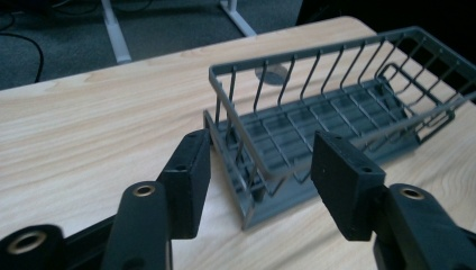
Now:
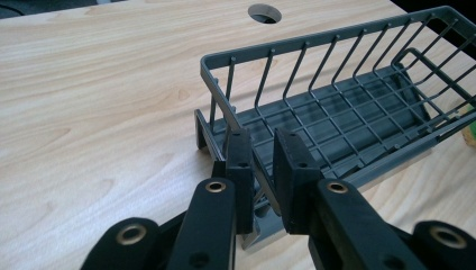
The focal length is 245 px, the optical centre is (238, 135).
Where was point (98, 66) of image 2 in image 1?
[93, 146]
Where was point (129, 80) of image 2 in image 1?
[126, 162]
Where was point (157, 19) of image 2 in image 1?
[160, 85]
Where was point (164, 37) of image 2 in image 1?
[166, 107]
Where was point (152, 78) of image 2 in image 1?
[150, 159]
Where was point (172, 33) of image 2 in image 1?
[174, 101]
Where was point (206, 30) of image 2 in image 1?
[210, 97]
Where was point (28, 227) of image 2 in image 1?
out of view
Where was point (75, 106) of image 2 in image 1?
[65, 198]
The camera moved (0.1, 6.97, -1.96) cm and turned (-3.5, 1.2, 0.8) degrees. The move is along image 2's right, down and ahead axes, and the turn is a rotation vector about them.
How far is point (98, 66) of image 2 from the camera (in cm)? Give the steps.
Match in image 1: (93, 146)
Lens distortion: small
Without the rotation = (93, 146) rotated by (3.5, -1.2, -0.8) degrees = (86, 133)
Disparity in y = 133 − 66 = 67 px
Pixels from centre = 133 − 135 = -2 px
Depth = (focal length × move down − pixels from centre × move ahead) / disparity = (245 × 6.97 − (-2) × (-1.96)) / 67 = (1707.65 − 3.92) / 67 = 1703.73 / 67 = 25.4 cm
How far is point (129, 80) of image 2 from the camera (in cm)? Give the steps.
Match in image 1: (126, 162)
Lens distortion: small
Without the rotation = (126, 162) rotated by (3.5, -1.2, -0.8) degrees = (121, 149)
Disparity in y = 149 − 80 = 69 px
Pixels from centre = 149 − 135 = 14 px
Depth = (focal length × move down − pixels from centre × move ahead) / disparity = (245 × 6.97 − 14 × (-1.96)) / 69 = (1707.65 − (-27.44)) / 69 = 1735.09 / 69 = 25.1 cm
